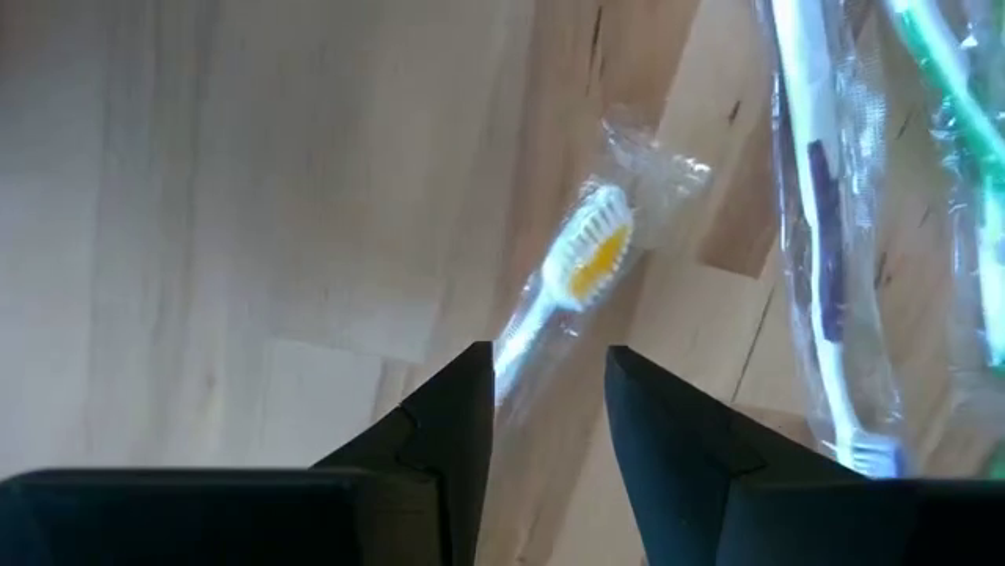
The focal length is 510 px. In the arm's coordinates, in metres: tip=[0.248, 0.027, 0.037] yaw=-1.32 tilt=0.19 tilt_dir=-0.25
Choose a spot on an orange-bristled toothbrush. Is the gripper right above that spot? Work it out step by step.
Orange-bristled toothbrush: at (569, 286)
Going straight down, the gripper lands at: (531, 333)
Gap right in the picture ≈ 0.008 m
Gap up in the picture ≈ 0.015 m
Picture right, in the arm's axes = (cos(yaw), sin(yaw)) = (cos(-1.32), sin(-1.32)) = (0.248, -0.969)
Picture up, in the arm's axes = (-sin(yaw), cos(yaw)) = (0.969, 0.248)
Move = gap right · picture right + gap up · picture up = 0.008 · (0.248, -0.969) + 0.015 · (0.969, 0.248) = (0.017, -0.004) m
New position = tip + move = (0.248, 0.027) + (0.017, -0.004) = (0.265, 0.023) m
Distance to move = √(0.017² + (-0.004)²) = 0.017 m
Lined up (within 0.02 m)? 0.017 < 0.02, so yes
